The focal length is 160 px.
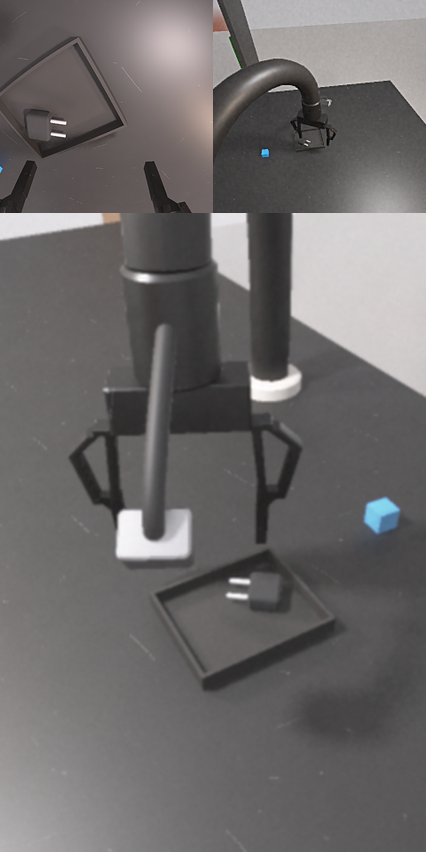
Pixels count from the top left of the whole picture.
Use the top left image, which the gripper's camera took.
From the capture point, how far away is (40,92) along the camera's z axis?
0.17 m

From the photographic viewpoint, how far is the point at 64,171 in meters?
0.23

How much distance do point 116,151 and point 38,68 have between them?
14.8cm

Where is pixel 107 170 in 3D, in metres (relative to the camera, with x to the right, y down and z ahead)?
(0.002, 0.102, 0.233)

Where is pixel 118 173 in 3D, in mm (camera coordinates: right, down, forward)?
(21, 107, 237)

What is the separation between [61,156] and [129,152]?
0.10 m

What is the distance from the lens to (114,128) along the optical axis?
0.582ft

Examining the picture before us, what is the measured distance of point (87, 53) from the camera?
0.14m

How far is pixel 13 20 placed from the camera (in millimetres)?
128

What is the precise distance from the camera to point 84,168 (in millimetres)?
229

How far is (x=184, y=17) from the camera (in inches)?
5.29

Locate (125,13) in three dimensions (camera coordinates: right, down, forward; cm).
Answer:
(1.9, -9.1, 13.4)

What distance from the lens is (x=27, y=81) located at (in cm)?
15.8

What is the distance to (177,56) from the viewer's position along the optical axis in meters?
0.15
